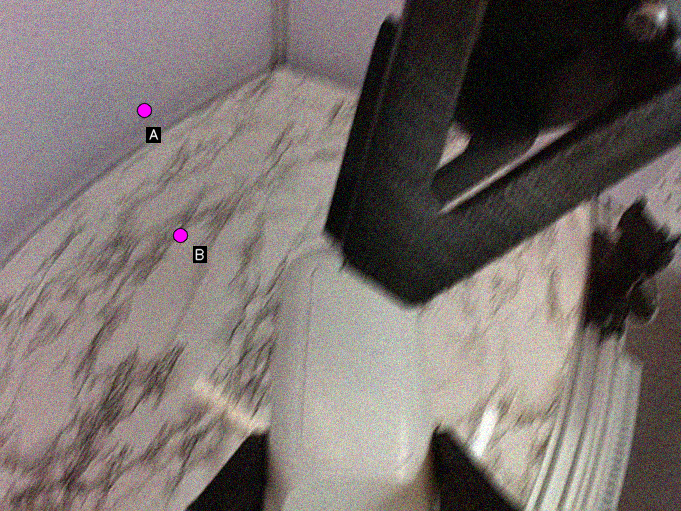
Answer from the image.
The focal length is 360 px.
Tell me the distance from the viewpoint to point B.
41.8 cm

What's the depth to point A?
51.3 cm

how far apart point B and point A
28.4 cm

